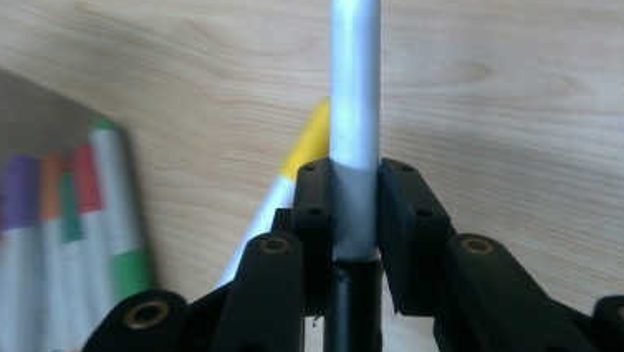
<question>Quick check: how far is the marker @ x=353, y=101 from the point at x=312, y=149? Give it in inches. A rough figure will do. Tell me briefly.</question>
<answer>Best guess: 3 inches.</answer>
<question>Which has the lower depth value, the marker @ x=353, y=101 or the point at x=437, y=154? Answer in a sentence.</question>
<answer>The marker @ x=353, y=101 sits closer.</answer>
<question>How far is the point at x=19, y=167 beyond the point at x=273, y=275 as seen from the camera? Give it in inches. A rough figure will do. Answer in a sentence.</question>
<answer>The point at x=19, y=167 sits 7 inches further back.</answer>
<question>Quick one: the point at x=409, y=252 or the point at x=312, y=149, which is farther out from the camera? Answer in a sentence.</question>
<answer>My answer is the point at x=312, y=149.</answer>
<question>Say the depth of the point at x=321, y=147. Give it in inches. A rough figure will do. Answer in a sentence.</question>
<answer>The point at x=321, y=147 sits about 7 inches away.</answer>
<question>Depth to the point at x=202, y=263, please. Give it in inches. A rough figure will do. Answer in a sentence.</question>
<answer>The depth is 8 inches.</answer>
